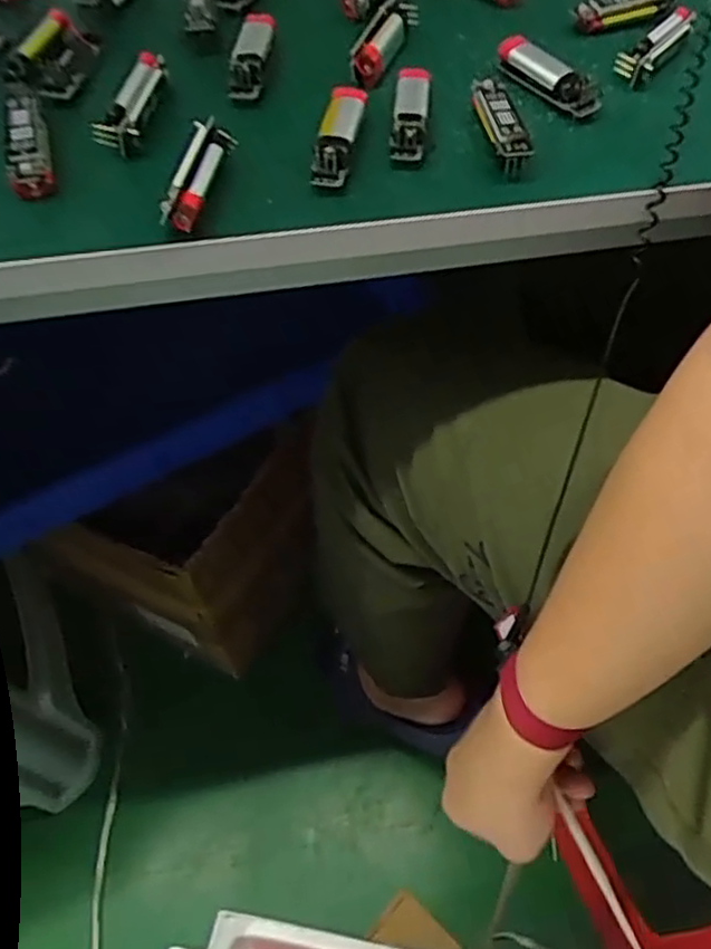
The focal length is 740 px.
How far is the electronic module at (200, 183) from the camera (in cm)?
34.1
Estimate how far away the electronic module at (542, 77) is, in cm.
39.0
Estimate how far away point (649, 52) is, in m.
0.401
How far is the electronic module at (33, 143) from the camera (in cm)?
34.1
